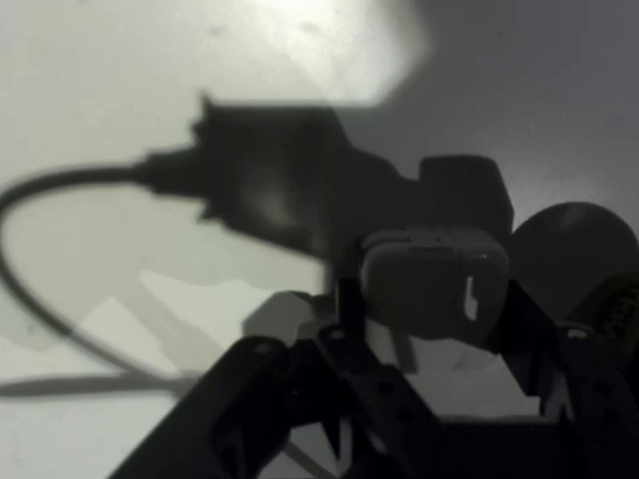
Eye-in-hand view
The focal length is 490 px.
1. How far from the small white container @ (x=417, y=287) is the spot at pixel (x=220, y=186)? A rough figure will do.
3 inches.
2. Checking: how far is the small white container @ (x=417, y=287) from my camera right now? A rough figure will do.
6 inches.
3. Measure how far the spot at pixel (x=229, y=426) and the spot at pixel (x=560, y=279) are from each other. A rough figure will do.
5 inches.
